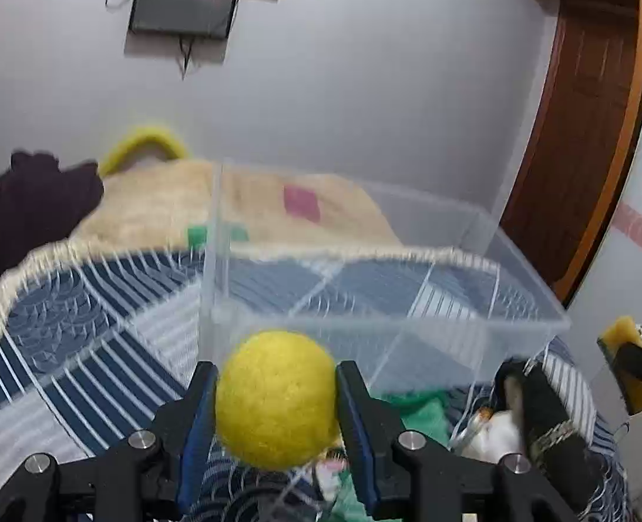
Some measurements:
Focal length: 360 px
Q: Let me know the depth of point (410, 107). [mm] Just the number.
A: 1692
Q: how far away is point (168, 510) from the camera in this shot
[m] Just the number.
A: 0.055
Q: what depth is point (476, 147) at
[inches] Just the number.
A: 77.5
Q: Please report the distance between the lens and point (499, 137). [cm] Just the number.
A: 198.9
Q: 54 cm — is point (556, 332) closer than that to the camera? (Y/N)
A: Y
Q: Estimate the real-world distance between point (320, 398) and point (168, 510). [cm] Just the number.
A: 5.5
